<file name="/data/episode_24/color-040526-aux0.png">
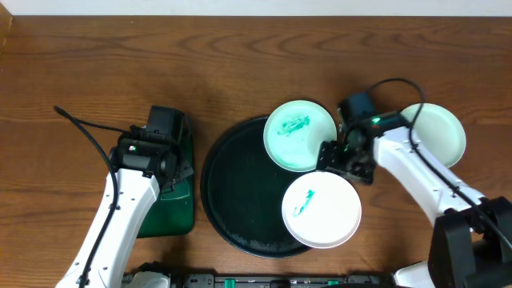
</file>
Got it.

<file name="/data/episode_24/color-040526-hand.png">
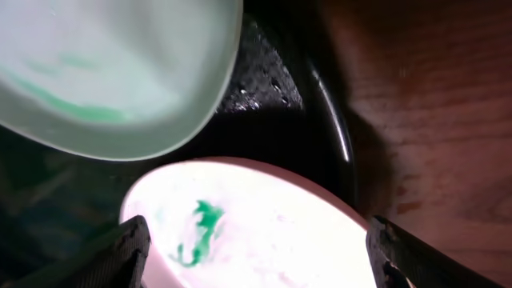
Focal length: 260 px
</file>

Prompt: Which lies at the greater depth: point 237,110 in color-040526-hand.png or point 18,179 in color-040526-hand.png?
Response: point 18,179 in color-040526-hand.png

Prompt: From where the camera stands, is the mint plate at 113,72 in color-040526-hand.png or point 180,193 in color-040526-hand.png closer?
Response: mint plate at 113,72 in color-040526-hand.png

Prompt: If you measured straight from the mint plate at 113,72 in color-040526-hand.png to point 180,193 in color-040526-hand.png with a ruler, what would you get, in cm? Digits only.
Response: 7.6

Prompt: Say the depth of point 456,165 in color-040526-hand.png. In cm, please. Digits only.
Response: 13.1

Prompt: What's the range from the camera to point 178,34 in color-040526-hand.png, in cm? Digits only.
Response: 11.8

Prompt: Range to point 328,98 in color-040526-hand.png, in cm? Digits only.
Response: 12.1

